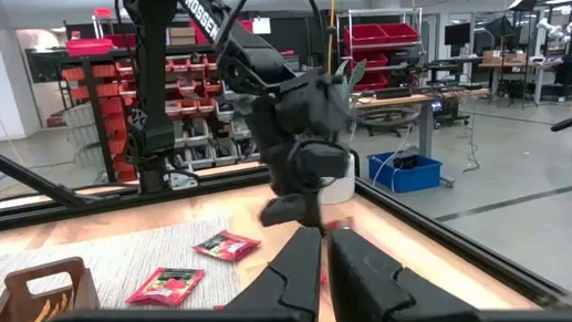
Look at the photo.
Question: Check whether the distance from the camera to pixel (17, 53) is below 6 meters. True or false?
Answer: true

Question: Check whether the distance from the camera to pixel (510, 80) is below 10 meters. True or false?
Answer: true

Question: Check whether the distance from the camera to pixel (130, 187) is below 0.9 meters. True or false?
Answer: true

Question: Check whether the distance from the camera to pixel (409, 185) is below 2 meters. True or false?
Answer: false

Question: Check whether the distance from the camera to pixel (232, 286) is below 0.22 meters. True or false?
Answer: false

